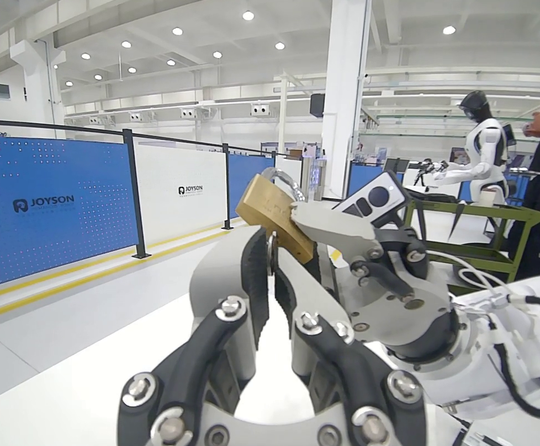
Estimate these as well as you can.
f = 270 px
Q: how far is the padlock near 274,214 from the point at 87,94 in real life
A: Somewhere around 10.47 m.
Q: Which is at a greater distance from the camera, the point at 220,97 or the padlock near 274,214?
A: I'd go with the point at 220,97.
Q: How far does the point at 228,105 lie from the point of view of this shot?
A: Roughly 7.41 m.
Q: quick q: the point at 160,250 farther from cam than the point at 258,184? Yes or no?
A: yes
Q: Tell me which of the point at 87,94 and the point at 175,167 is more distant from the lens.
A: Probably the point at 87,94.
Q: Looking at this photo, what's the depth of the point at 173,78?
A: It's 7.64 m away.
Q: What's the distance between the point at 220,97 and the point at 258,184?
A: Just about 8.18 m.
